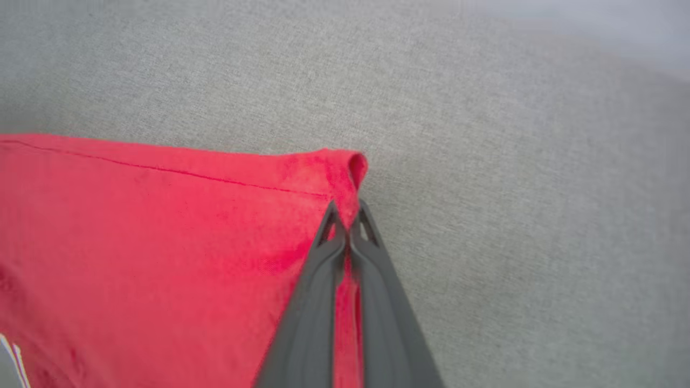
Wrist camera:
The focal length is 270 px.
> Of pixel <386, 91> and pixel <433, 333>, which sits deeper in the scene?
Pixel <386, 91>.
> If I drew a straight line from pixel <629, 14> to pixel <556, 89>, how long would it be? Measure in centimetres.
20.5 cm.
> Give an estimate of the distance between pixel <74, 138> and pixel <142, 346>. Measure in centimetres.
17.8 cm.
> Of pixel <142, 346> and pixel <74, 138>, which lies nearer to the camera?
Pixel <142, 346>.
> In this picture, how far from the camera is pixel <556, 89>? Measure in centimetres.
22.3 cm.
